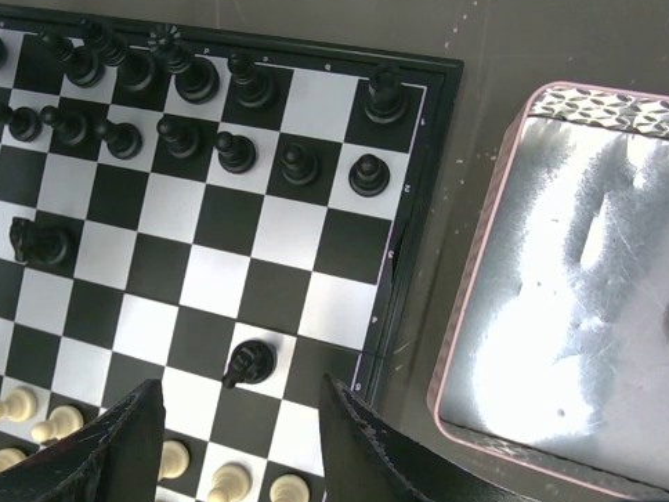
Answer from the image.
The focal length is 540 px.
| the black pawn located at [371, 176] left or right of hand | Right. |
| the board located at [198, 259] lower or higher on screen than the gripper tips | Higher. |
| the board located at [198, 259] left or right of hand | Left. |
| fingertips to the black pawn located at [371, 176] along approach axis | 141 millimetres. |
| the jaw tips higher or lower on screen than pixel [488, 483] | Higher. |
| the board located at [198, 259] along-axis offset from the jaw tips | 144 millimetres. |
